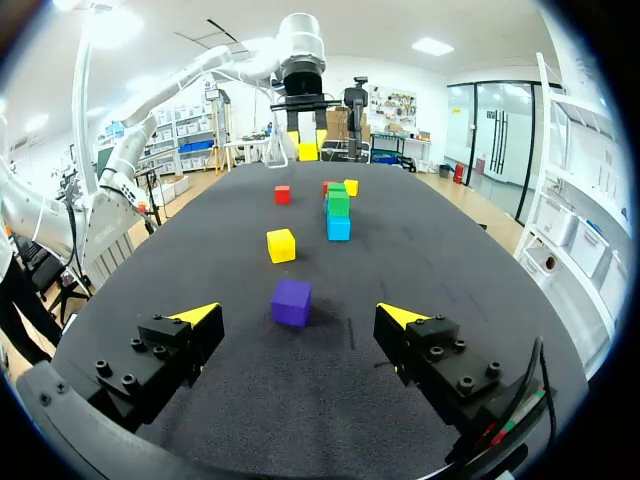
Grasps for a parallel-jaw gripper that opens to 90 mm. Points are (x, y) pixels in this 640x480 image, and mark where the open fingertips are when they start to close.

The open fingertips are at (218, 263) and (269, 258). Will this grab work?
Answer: No

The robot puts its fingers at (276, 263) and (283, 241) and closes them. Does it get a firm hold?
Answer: Yes

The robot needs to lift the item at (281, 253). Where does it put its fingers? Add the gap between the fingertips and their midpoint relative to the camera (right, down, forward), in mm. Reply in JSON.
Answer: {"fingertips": [[261, 254], [300, 248]], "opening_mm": 52, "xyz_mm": [-31, 25, 273]}

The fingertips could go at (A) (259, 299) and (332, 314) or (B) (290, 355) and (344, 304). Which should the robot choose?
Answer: A

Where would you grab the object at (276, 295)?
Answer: [[267, 304], [320, 314]]

